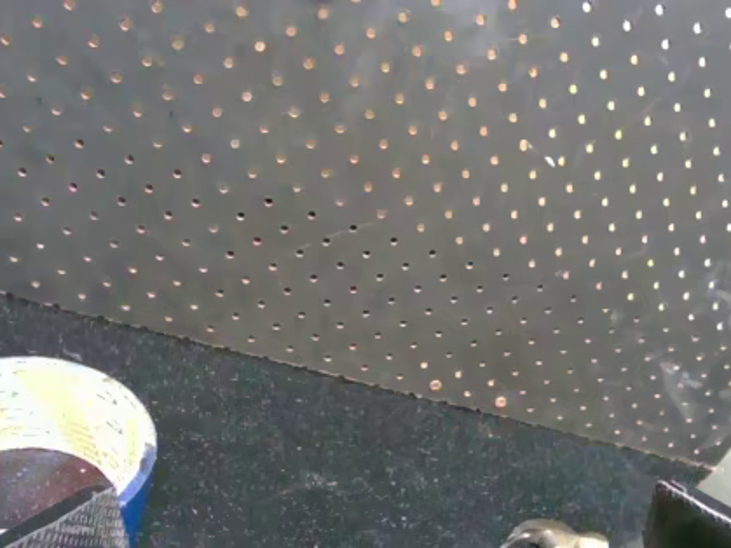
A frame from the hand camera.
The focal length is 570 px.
L/R of the hammer w.r.t. gripper:
right
measured fingertip distance to the pegboard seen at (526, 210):
27.2 cm
measured depth of the hammer:
30.9 cm
Wrist camera up/down from the gripper's centerline toward the hammer:
down
